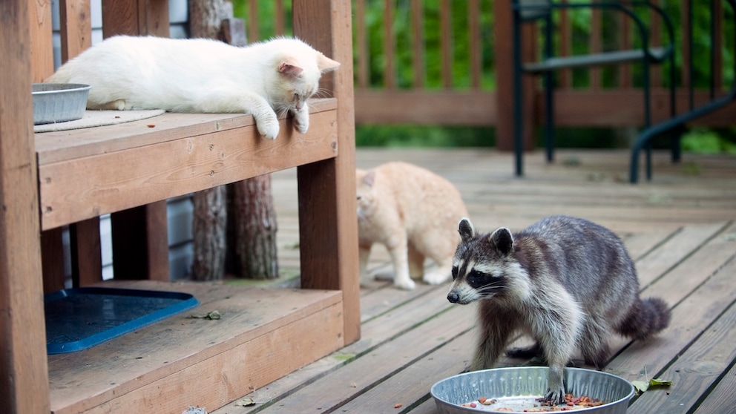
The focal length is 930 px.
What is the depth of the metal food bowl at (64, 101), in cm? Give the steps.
Edges: (32, 102), (87, 102)
Actual span ≈ 15.1 cm
Apparent span = 87 - 32 = 55 px
Depth = focal length · actual span / apparent span = 930 · 15.1 / 55 = 255.3 cm
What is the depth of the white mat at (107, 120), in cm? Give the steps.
Edges: (33, 126), (165, 110)
Actual span ≈ 38.5 cm
Apparent span = √((165 - 33)² + (126 - 110)²) = 133 px
Depth = focal length · actual span / apparent span = 930 · 38.5 / 133 = 269.2 cm
